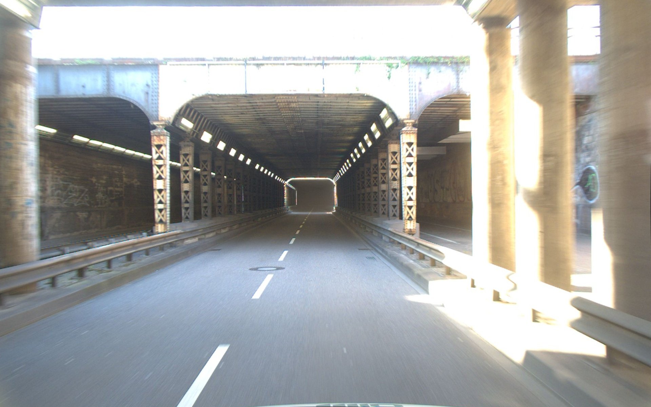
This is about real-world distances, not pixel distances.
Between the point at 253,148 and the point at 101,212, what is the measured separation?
391 inches

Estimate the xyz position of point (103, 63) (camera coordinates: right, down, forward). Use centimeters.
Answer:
(-713, -409, 1718)

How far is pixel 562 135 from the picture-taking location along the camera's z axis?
667 centimetres

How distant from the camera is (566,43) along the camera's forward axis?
672cm

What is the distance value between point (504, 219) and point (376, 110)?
39.6 feet

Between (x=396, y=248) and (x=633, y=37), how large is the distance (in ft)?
38.5

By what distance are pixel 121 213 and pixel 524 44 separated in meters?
27.2

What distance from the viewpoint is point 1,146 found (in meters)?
8.48

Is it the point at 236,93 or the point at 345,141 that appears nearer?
the point at 236,93

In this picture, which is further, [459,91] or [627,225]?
[459,91]

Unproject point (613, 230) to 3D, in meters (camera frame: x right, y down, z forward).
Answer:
(2.54, 0.26, 4.90)

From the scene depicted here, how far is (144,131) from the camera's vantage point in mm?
24505

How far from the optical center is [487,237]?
879 centimetres

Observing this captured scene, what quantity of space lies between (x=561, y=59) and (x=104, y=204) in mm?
25867

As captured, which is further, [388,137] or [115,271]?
[388,137]

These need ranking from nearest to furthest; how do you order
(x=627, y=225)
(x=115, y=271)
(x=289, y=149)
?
(x=627, y=225), (x=115, y=271), (x=289, y=149)

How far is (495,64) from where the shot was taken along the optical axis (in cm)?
871

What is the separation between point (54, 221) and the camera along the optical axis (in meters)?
22.4

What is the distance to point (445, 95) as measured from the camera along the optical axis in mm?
17379

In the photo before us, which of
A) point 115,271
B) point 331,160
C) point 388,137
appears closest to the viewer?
point 115,271

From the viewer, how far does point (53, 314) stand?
791 centimetres

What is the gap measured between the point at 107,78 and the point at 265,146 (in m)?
15.8

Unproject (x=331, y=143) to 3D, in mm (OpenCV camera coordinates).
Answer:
(6, -3133, 31989)
